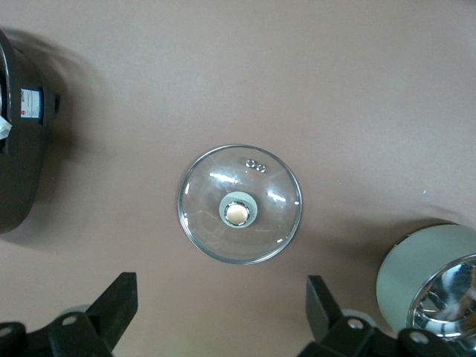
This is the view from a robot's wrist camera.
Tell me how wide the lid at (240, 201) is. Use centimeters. That'd be about 23.8cm.
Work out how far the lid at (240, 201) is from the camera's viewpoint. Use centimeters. About 52.6cm from the camera.
